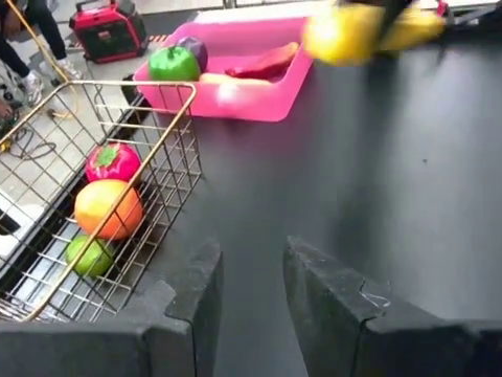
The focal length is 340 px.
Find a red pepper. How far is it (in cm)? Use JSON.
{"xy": [269, 66], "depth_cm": 52.3}
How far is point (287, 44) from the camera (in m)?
0.559
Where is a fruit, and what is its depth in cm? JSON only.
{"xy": [97, 198], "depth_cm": 37.5}
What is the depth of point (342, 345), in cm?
6.4
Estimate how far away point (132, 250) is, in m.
0.401
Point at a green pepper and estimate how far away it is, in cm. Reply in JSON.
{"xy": [172, 63], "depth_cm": 52.3}
